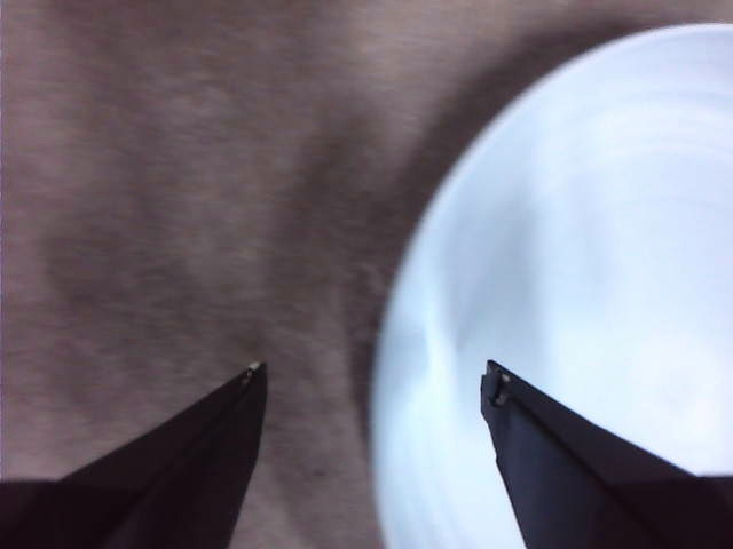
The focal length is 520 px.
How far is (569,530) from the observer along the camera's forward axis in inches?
3.54

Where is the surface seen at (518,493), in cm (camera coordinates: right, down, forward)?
(3.1, 4.7, 11.2)

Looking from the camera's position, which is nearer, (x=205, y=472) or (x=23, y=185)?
(x=205, y=472)

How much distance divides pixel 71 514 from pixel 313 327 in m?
0.10

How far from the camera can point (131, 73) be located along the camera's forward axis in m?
0.14

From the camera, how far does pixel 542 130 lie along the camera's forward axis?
0.494 feet

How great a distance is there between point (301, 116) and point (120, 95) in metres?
0.05

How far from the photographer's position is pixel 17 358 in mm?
141

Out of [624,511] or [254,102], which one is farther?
[254,102]

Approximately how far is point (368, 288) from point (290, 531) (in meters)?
0.08

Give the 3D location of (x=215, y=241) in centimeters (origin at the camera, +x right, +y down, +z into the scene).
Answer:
(-4.6, -1.0, 14.9)

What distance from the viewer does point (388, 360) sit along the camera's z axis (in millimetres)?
152

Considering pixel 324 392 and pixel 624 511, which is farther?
pixel 324 392

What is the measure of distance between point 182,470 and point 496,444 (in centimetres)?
7.1

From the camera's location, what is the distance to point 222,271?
15.0 centimetres

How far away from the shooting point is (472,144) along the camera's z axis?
0.16 meters

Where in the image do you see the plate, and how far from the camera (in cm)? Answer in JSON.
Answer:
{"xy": [573, 287], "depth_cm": 16.3}

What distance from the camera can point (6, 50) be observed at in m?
0.14
